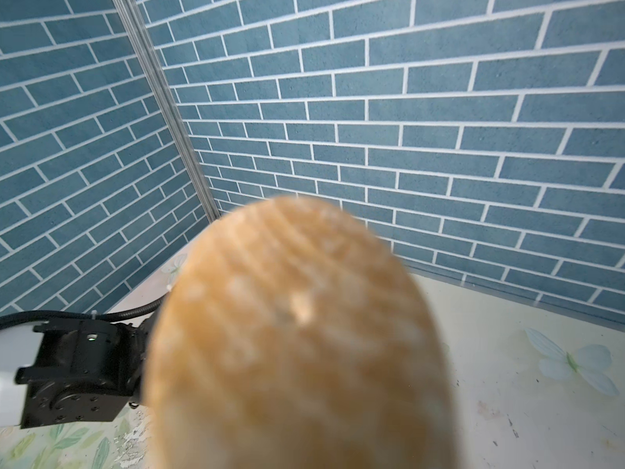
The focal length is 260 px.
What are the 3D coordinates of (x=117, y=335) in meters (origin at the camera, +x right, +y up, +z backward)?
(-0.185, -0.089, -0.232)

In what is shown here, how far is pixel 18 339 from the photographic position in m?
0.187

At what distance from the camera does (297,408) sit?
0.314 ft

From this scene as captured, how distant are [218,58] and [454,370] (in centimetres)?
73.8

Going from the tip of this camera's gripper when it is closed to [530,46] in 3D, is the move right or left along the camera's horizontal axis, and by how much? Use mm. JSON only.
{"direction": "right", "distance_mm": 281}

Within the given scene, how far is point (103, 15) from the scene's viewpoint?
1.879 feet

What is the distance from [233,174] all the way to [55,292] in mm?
519

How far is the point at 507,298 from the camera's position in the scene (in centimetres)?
55.1

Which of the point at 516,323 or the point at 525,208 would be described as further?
the point at 516,323

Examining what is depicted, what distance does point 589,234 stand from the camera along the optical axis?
448 mm

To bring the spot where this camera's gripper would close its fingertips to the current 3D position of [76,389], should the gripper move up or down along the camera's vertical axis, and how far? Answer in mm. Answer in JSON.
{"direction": "down", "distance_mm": 69}

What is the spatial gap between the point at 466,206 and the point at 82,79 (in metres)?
0.845

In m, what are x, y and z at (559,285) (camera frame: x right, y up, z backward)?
(0.447, -0.088, -0.514)

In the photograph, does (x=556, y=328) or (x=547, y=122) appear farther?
(x=556, y=328)

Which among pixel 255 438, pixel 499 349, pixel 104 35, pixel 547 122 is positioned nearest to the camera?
pixel 255 438

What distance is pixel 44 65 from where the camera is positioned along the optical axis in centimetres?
50.3

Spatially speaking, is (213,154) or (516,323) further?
(213,154)

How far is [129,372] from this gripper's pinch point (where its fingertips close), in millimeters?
225

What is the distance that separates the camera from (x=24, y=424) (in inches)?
7.67

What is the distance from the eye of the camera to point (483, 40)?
38.1cm

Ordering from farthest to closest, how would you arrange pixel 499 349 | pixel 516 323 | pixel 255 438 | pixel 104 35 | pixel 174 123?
pixel 174 123 → pixel 104 35 → pixel 516 323 → pixel 499 349 → pixel 255 438

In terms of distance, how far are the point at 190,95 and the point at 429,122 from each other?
58.5cm

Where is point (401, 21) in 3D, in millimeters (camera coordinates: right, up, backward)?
(128, 290, -407)

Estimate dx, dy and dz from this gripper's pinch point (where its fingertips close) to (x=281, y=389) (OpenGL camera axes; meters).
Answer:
(-0.006, -0.005, -0.011)

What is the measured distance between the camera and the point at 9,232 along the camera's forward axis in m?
0.493

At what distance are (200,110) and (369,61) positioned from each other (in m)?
0.465

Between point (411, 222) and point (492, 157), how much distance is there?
17.8 centimetres
